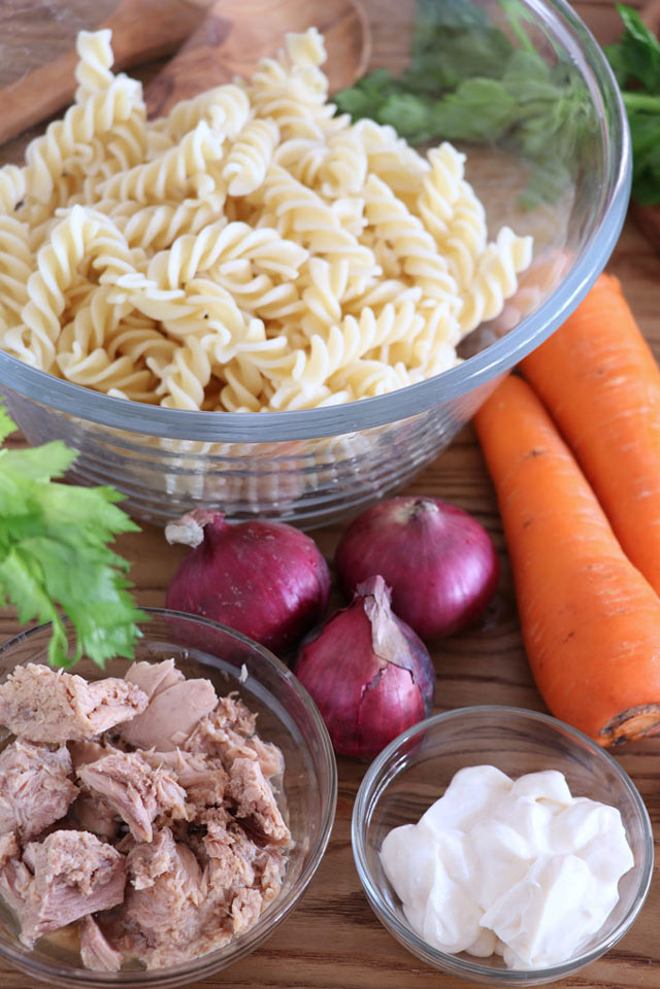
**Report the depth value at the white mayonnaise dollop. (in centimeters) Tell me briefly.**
It's roughly 47.4cm from the lens.

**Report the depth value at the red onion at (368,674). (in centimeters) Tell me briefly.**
It's roughly 51.0cm from the lens.

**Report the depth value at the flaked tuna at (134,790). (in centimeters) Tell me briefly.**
It's roughly 46.4cm from the lens.

